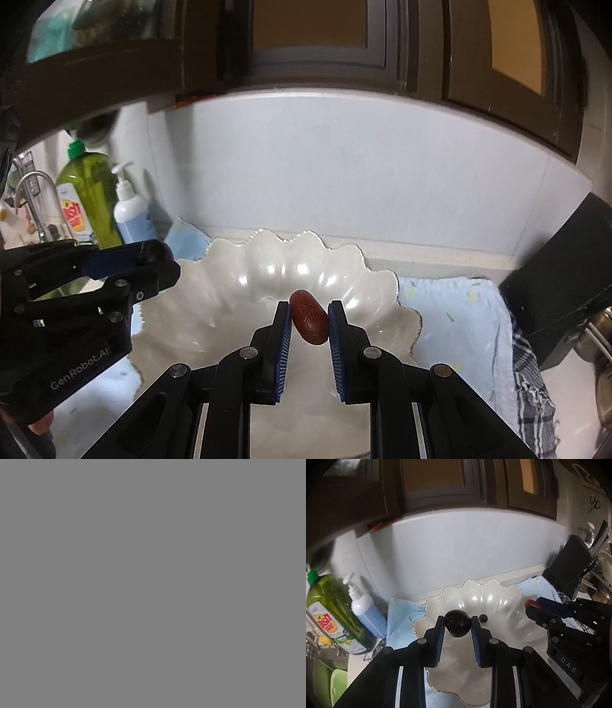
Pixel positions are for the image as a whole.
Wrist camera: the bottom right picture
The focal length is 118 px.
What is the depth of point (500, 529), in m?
0.259
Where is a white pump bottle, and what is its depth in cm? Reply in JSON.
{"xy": [363, 606], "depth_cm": 18.9}
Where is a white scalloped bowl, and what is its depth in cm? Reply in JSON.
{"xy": [499, 597], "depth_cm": 29.5}
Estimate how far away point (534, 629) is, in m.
0.213
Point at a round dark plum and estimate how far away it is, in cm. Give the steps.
Location: (458, 625)
Edges: (447, 629), (469, 616)
Span in pixels = sqrt((469 - 447)^2 + (629 - 616)^2) = 26 px
Actual span: about 2.5 cm
Depth = focal length * actual span / span in pixels = 118 * 2.5 / 26 = 11.3 cm
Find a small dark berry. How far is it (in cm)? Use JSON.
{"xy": [483, 618], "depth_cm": 27.2}
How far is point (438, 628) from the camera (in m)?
0.097
